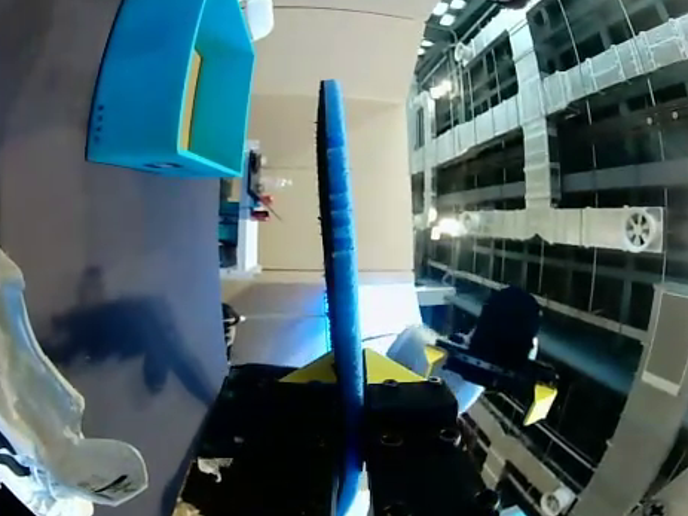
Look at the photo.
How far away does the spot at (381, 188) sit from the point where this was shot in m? 2.47
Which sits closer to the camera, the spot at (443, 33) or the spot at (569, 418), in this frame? spot at (569, 418)
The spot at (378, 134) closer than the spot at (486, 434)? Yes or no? Yes.
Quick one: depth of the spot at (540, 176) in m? 3.54
